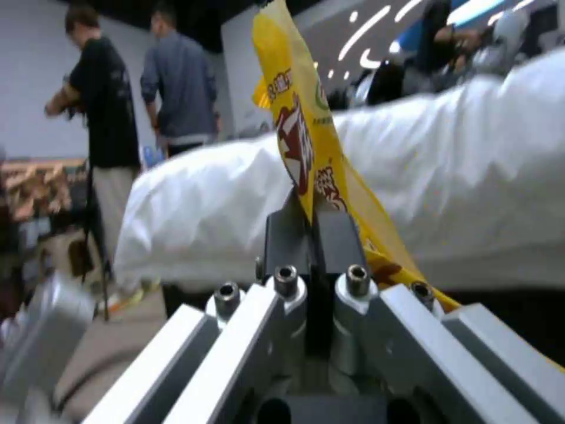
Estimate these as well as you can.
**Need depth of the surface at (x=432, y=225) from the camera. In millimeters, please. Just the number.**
387

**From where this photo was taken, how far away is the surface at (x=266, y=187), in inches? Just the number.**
20.4

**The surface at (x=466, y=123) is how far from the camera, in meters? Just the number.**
0.380

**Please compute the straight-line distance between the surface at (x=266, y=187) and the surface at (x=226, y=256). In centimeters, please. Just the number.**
12.3

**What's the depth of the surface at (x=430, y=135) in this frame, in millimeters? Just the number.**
403

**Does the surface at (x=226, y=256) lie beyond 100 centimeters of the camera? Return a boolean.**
False

